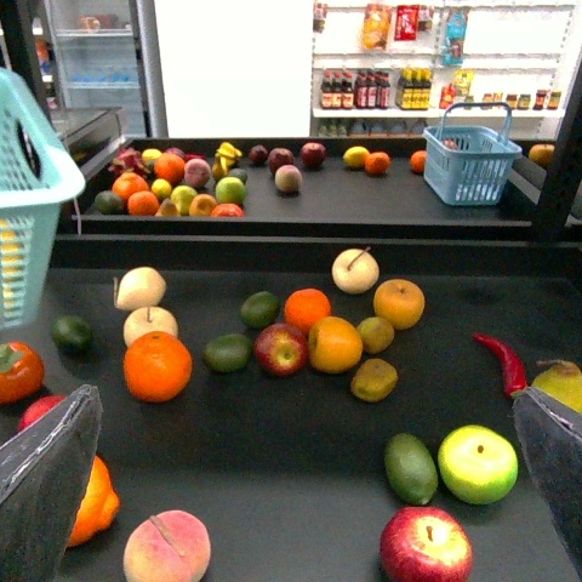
Comparing the small dull green fruit at (376,376) and the orange at (158,363), the physically smaller object is the small dull green fruit.
Compared with the small dull green fruit at (376,376), the orange at (158,363) sits to the left in the photo.
the red apple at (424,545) is the destination; in depth from the camera, the orange at (158,363) goes closer
The red apple is the target; the vertical direction the small dull green fruit at (376,376) needs to travel in the image is down.
In this shot, the vertical image direction of the red apple with respect to the orange at (158,363) is down.
With the camera unmoved, the horizontal direction the red apple must move in to be centred is left.
